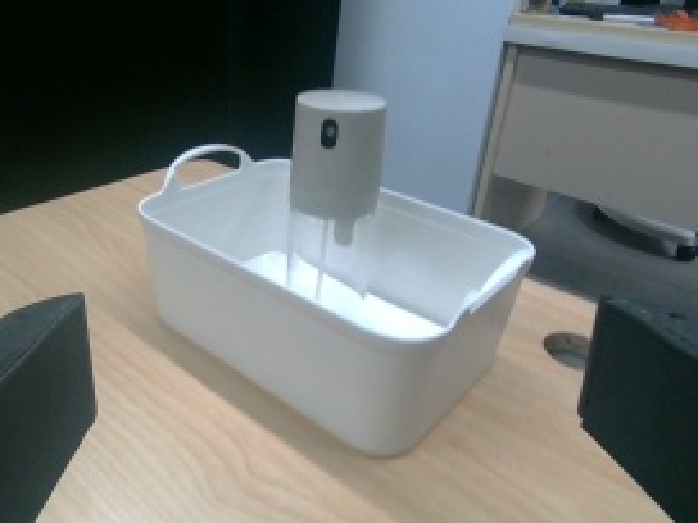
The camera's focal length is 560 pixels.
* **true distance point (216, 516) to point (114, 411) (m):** 0.107
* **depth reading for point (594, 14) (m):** 1.498
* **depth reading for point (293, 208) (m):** 0.365
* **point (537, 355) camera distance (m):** 0.446
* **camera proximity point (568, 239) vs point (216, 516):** point (216, 516)
